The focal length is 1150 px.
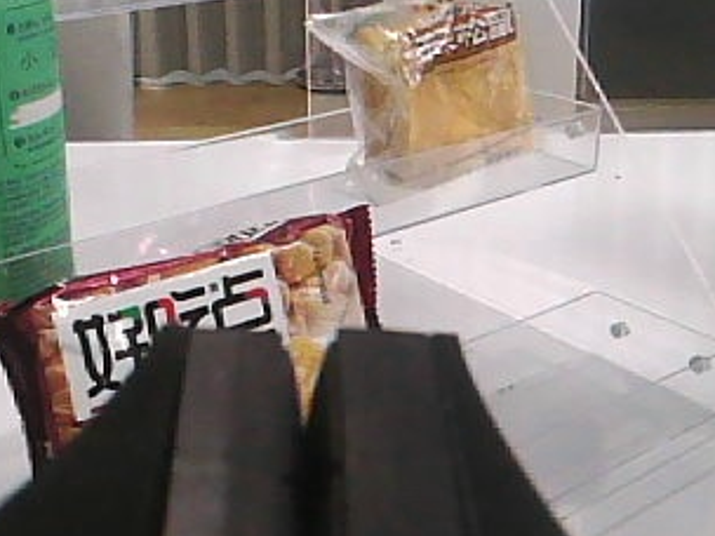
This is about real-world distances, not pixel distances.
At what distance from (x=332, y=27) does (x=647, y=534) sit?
24.0 centimetres

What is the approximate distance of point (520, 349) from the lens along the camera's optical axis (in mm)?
598

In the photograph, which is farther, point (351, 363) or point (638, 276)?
point (638, 276)

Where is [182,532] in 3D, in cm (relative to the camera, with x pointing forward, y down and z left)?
(8.3, 1.8, 1.2)

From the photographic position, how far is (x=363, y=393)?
0.334 feet

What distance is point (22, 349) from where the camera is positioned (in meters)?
0.349

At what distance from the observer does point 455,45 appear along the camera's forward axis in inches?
19.43

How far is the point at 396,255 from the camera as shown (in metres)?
0.721

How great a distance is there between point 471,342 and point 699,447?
133 mm

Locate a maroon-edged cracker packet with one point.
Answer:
(194, 320)

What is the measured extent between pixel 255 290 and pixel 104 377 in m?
0.060

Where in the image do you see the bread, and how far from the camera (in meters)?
(436, 78), 0.492 meters

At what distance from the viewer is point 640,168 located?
86.7 centimetres

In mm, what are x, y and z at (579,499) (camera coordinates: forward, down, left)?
(481, 92, -89)

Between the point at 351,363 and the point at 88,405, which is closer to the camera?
the point at 351,363

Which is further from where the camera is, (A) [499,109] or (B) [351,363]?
(A) [499,109]

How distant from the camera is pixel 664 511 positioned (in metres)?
0.475

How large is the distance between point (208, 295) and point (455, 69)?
0.178 m

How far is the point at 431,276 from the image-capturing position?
68.8 centimetres
